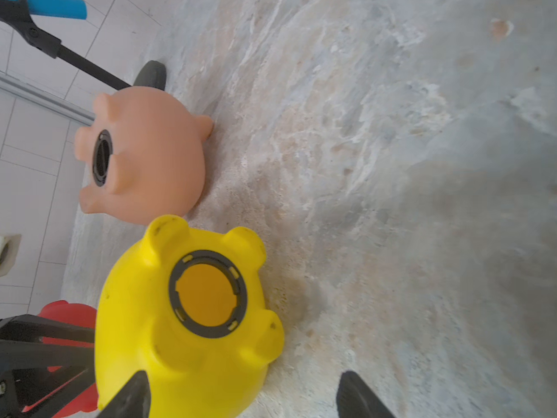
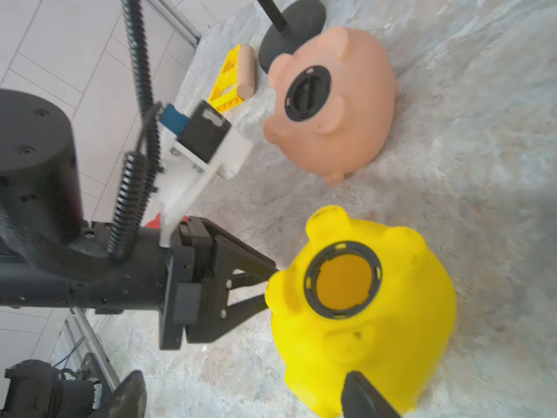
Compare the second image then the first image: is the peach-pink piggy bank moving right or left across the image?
left
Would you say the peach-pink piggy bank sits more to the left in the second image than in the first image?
no
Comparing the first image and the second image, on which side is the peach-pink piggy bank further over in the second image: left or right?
right
